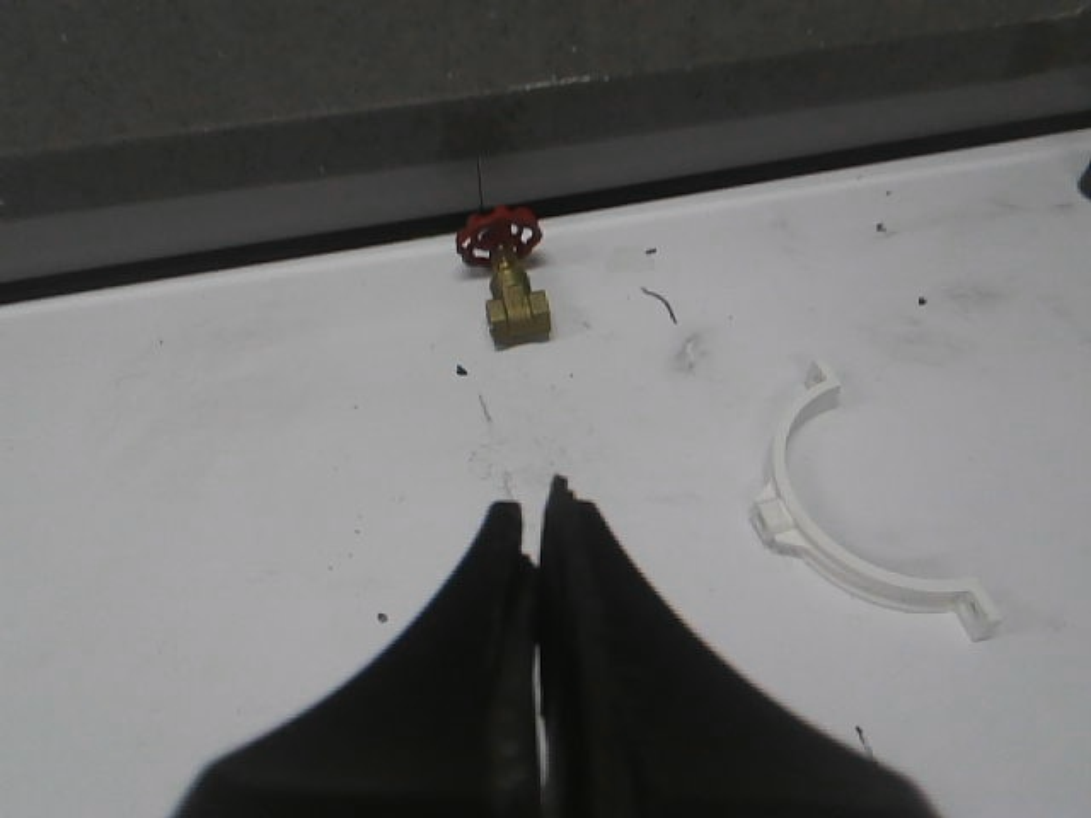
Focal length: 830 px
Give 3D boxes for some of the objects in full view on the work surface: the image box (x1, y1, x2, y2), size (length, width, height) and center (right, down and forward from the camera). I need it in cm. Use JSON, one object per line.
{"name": "white curved plastic part", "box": [752, 363, 1001, 641], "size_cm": [14.7, 7.4, 2.1], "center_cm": [13.2, 4.6, 39.4]}
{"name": "brass valve with red handwheel", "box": [457, 206, 551, 346], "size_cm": [7.1, 4.9, 4.6], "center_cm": [-1.7, -7.6, 47.4]}

